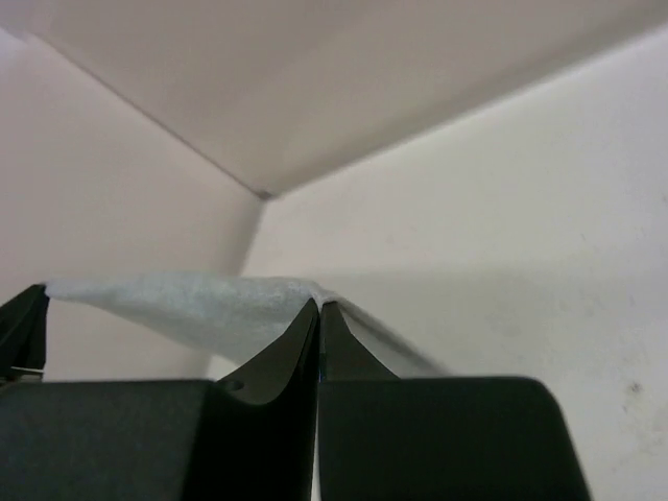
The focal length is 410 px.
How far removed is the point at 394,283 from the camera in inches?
23.09

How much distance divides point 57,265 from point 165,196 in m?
0.262

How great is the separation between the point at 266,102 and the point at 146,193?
33.6 centimetres

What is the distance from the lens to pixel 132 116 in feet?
2.903

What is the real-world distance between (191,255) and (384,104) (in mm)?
537

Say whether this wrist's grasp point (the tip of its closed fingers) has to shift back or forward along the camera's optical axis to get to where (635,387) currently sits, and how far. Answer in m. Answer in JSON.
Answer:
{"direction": "forward", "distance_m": 0.190}

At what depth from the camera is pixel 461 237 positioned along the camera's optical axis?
1.774 ft

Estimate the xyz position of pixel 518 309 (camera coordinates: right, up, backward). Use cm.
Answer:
(19.7, -6.0, -44.1)

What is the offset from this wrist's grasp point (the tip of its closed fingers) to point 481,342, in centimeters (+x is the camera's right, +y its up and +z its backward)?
(16.6, -7.9, -30.3)

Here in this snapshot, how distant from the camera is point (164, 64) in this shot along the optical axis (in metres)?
0.742

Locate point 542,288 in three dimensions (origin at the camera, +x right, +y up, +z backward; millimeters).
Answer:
(219, -37, -433)

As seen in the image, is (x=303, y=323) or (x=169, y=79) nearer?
(x=303, y=323)

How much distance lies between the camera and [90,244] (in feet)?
2.554

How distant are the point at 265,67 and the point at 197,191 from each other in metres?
0.385

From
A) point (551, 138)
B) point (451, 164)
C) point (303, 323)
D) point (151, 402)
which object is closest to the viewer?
point (151, 402)

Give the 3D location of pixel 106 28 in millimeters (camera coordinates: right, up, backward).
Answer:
(-395, 389, -699)

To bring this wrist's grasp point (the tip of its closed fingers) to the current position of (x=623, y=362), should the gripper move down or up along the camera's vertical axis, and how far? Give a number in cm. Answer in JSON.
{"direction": "down", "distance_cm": 7.5}

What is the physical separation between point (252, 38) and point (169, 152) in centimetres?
39.5

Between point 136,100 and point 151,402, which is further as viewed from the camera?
point 136,100

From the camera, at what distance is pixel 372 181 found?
74.4cm

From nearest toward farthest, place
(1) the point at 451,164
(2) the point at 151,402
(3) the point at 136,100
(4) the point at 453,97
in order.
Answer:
(2) the point at 151,402 < (1) the point at 451,164 < (4) the point at 453,97 < (3) the point at 136,100

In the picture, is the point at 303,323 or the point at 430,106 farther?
the point at 430,106

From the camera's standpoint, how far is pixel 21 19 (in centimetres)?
72.5

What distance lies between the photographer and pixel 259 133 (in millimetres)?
855

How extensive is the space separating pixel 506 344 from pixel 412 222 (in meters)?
0.243

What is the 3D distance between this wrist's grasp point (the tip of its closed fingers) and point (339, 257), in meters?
0.552

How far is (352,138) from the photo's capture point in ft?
2.652
